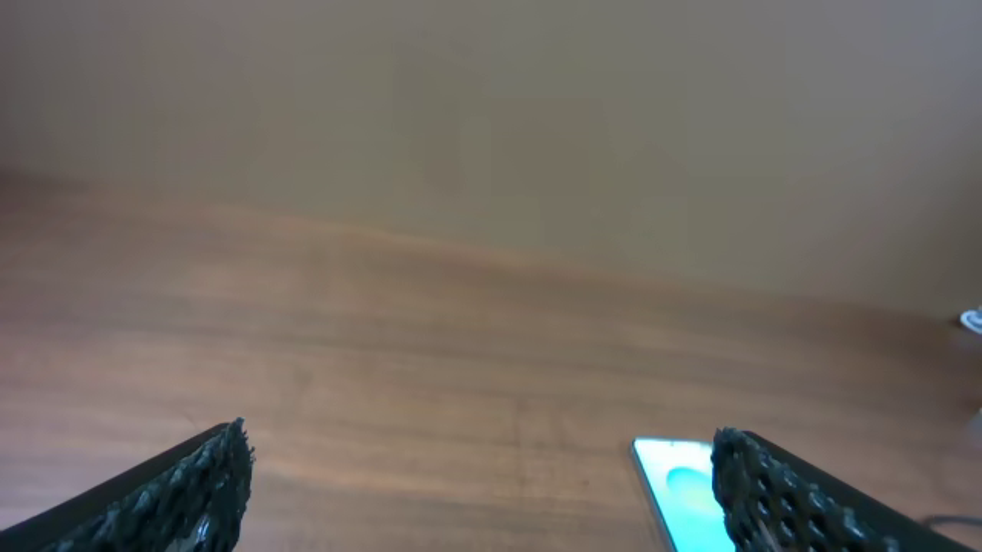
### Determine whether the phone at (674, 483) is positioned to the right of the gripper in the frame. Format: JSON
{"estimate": true}

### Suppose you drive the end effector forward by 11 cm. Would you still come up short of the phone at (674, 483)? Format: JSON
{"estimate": true}

